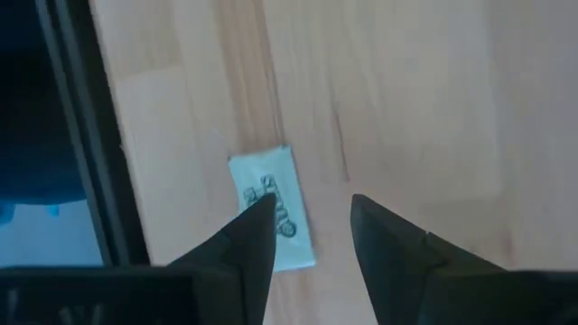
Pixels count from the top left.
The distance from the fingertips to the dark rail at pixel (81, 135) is 4.7 in.
